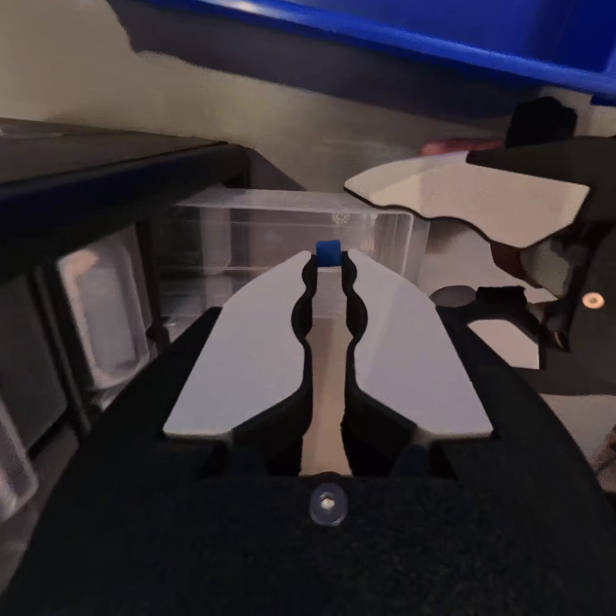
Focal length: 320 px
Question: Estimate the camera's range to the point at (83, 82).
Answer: 20.8 centimetres.

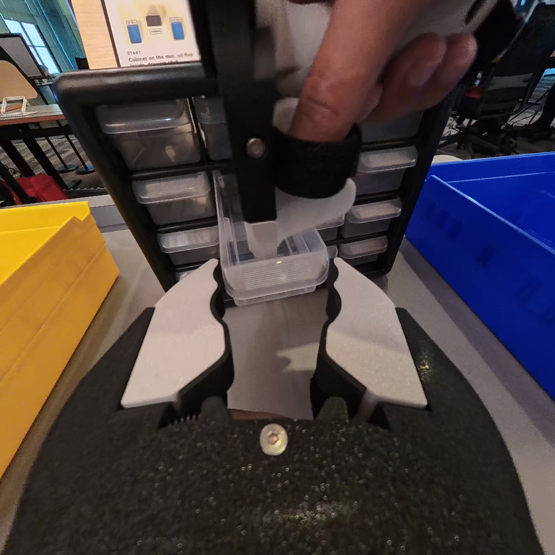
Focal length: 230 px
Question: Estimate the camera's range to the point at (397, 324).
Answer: 8.2 centimetres.

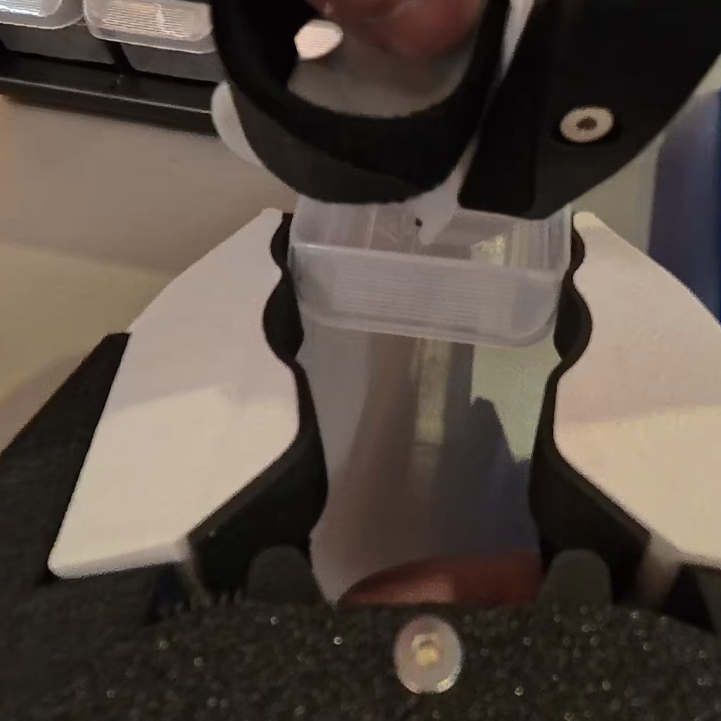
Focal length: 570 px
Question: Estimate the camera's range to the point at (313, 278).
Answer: 11.4 centimetres.

